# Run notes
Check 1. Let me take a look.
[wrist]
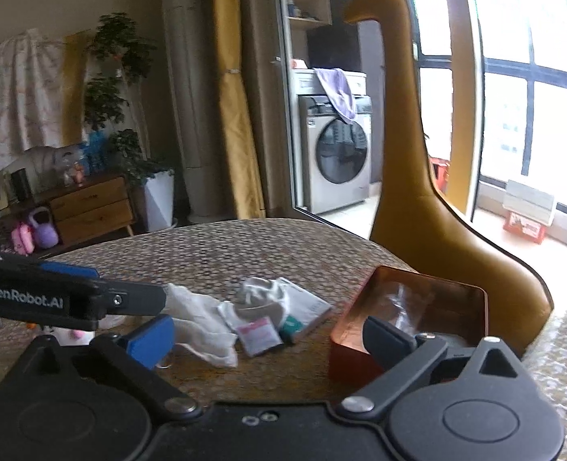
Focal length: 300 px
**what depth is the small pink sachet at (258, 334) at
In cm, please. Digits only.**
39.6

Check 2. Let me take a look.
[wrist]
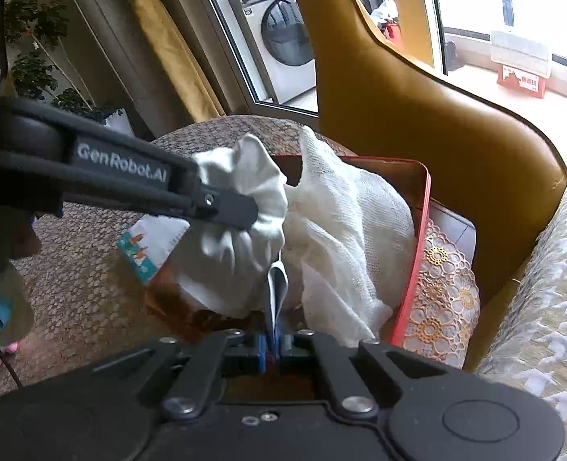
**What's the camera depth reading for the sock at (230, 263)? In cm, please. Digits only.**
16.1

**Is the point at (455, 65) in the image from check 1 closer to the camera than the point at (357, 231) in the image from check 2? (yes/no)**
no

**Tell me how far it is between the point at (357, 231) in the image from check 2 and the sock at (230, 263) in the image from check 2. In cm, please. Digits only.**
7.2

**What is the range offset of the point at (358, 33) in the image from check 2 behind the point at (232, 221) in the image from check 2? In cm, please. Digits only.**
39.9

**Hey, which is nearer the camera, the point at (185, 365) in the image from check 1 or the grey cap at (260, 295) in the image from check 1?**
point at (185, 365) in the image from check 1

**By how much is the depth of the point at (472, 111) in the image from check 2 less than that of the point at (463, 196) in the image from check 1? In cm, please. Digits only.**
46.6

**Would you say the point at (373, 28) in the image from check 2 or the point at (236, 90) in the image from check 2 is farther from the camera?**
point at (236, 90) in the image from check 2

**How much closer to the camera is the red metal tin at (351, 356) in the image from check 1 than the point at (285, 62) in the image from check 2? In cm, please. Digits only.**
137.0

